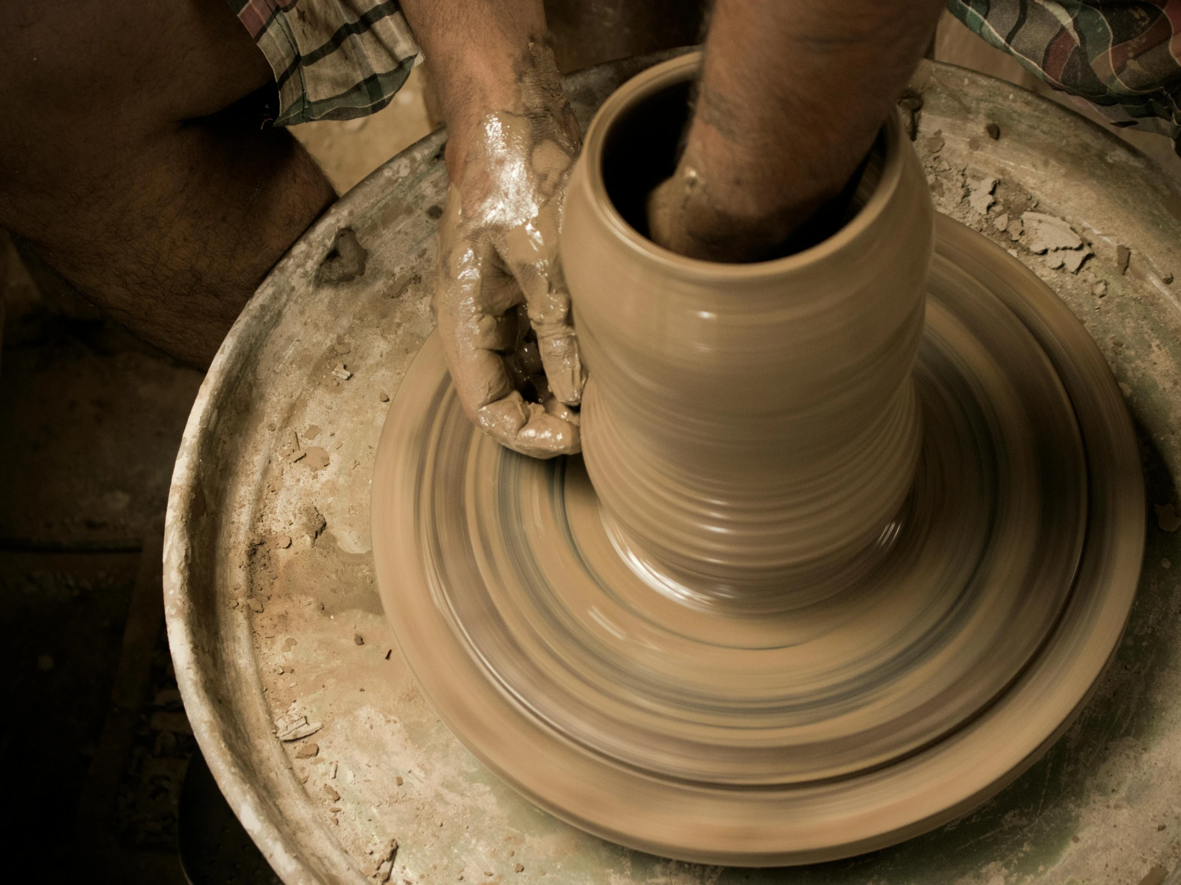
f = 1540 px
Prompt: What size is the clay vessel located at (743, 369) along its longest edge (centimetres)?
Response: 23.0 cm.

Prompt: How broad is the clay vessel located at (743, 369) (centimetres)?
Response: 14.1 cm.

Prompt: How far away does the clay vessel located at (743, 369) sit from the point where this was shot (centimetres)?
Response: 60.2 cm.

